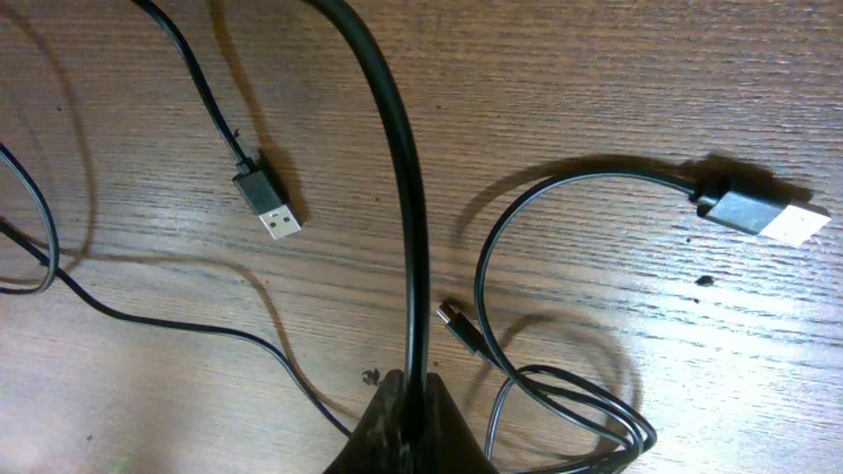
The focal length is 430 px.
> How wide is the USB plug at (261,190), so I know how far to open the claw, in inches? Tell me briefly.
Looks like 0.6 inches.
> What is the maximum extent of the USB plug at (261,190), in inches? Tell me briefly.
1.2 inches end to end.
